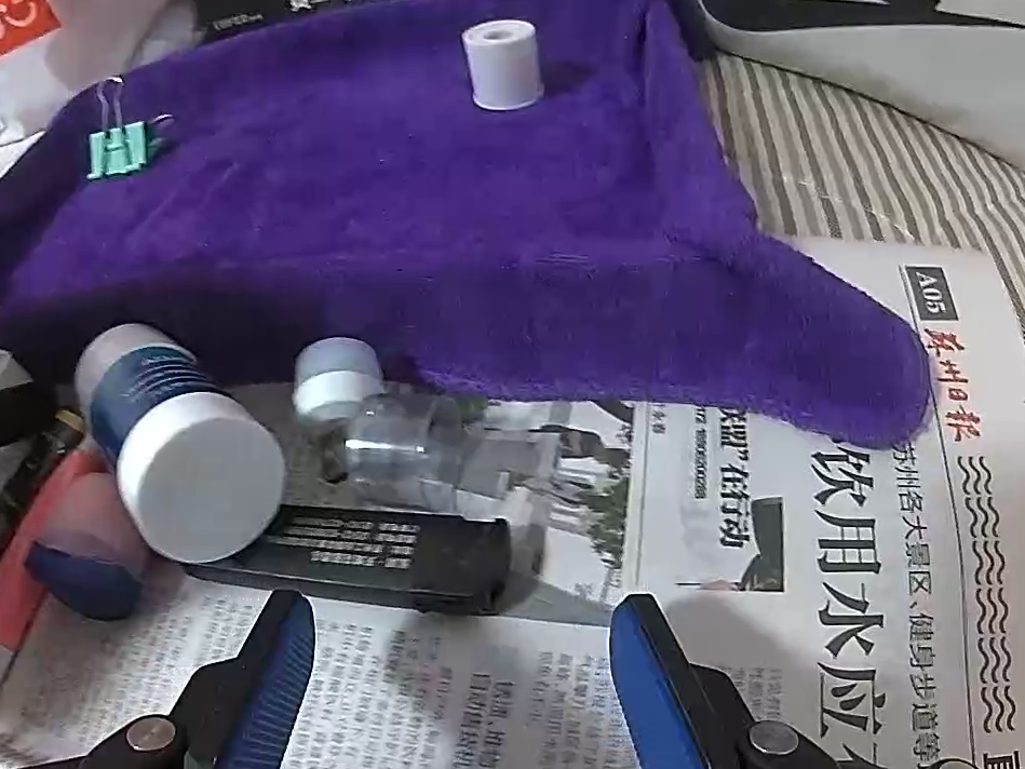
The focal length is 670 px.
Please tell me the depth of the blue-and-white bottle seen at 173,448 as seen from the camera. 0.126 m
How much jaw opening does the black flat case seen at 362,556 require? 0.021 m
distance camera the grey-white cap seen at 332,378 0.159 m
